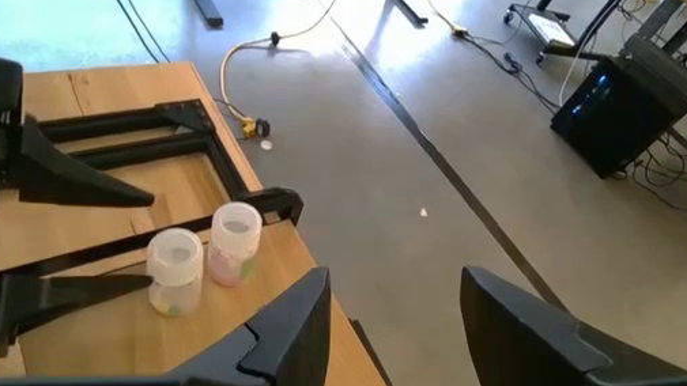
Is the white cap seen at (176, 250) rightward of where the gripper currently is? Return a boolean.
False
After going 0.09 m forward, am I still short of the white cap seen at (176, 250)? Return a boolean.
True
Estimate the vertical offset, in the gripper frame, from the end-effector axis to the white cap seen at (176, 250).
0.072 m down
